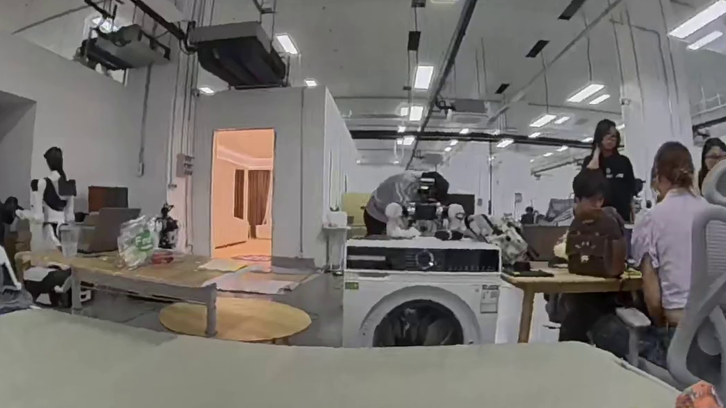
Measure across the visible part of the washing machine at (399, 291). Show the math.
True span: about 57.9 cm
Endpoints: (343, 291), (499, 291)
Apparent span = 499 - 343 = 156 px
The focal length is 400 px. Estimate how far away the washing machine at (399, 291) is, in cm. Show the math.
Depth = focal length * true span / apparent span = 400 * 57.9 / 156 = 148.5 cm
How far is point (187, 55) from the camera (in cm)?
605.9
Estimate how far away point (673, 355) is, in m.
0.93
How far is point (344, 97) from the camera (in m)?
8.41
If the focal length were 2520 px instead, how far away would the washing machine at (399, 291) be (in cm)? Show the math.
Depth = focal length * true span / apparent span = 2520 * 57.9 / 156 = 935.3 cm
